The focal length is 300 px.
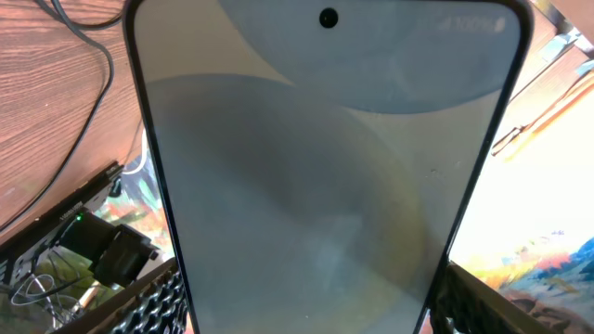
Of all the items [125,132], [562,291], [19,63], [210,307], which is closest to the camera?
[210,307]

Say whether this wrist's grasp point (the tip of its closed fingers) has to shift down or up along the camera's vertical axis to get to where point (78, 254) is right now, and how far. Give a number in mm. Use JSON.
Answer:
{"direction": "down", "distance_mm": 113}

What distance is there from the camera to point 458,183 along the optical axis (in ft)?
0.224

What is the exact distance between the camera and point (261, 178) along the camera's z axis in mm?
70

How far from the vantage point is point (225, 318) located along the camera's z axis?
96 millimetres

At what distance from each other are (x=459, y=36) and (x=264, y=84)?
0.038m

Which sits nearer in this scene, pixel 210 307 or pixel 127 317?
pixel 127 317

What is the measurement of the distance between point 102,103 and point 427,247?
462 mm

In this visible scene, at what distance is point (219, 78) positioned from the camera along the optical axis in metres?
0.061

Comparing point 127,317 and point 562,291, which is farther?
point 562,291

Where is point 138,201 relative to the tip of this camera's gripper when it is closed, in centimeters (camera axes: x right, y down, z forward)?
(-63.6, 10.3, 110.6)

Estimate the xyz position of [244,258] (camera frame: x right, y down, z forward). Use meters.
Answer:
(-0.014, 0.024, 0.081)

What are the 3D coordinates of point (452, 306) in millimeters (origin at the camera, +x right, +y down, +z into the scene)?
(45, 41, 87)

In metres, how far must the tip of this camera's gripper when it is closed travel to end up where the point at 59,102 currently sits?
0.361

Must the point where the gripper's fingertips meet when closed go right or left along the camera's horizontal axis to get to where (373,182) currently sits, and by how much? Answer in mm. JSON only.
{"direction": "right", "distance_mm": 18}

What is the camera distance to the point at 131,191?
1180 mm

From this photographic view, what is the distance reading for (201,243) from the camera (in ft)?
0.258

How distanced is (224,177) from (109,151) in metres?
0.574

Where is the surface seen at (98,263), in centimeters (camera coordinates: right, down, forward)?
(-30.4, 14.6, 45.6)

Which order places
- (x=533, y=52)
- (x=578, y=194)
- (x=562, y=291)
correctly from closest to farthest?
(x=533, y=52)
(x=578, y=194)
(x=562, y=291)

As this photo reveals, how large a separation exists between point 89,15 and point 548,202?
1269 mm

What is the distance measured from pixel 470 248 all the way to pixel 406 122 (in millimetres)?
1261

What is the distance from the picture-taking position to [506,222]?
1.041 meters

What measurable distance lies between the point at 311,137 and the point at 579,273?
1.491m

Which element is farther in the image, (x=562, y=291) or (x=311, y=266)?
(x=562, y=291)

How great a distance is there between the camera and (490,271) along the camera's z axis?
115.1 centimetres

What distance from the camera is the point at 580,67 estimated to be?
0.779m
